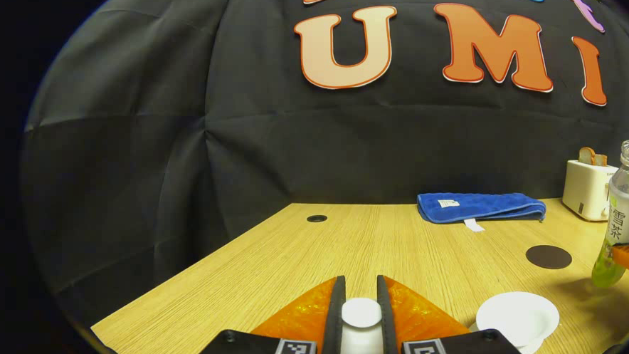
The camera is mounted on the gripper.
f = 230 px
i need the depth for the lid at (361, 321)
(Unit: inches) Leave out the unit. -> 3.5
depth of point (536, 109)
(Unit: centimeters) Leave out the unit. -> 38.0
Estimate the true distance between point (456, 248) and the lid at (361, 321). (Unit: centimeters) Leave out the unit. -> 37.0
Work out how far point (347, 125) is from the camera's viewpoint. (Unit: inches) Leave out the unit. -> 24.8
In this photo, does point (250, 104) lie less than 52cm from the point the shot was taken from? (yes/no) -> No
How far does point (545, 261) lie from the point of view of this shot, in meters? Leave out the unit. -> 0.207
